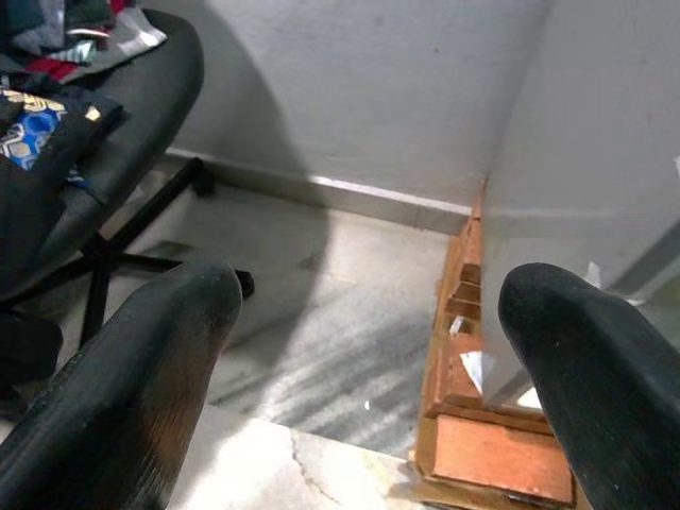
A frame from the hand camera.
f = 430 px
Along the camera's viewing axis, the marble floor seen at x=318, y=319 is 85.8 cm out.
The depth at the surface at x=515, y=278 is 9.7 cm.
From the viewpoint of this photo, the surface at x=147, y=56 is 53.1 cm away.
Looking at the surface at x=503, y=465 and the surface at x=55, y=238, the one further back is the surface at x=503, y=465.
In camera coordinates, the surface at x=201, y=86 has a depth of 58.9 cm.
distance from the surface at x=657, y=260 to the marble floor seen at x=318, y=319 is roughly 66.4 cm
